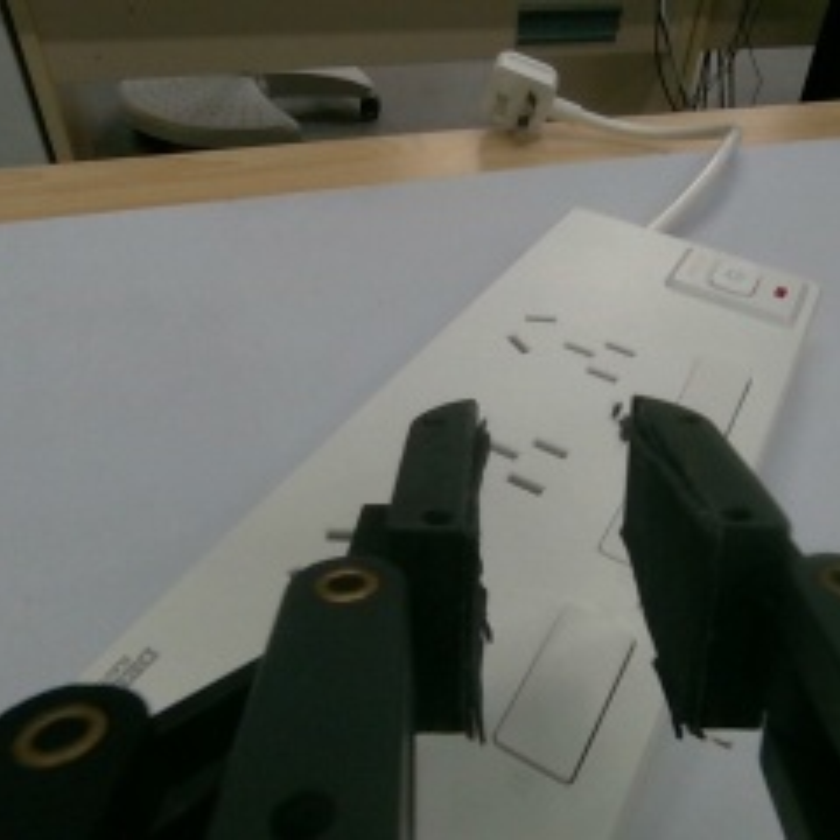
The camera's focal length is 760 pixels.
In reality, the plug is 3.5 cm wide.
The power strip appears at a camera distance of 21.2 cm.
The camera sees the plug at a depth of 39.4 cm.
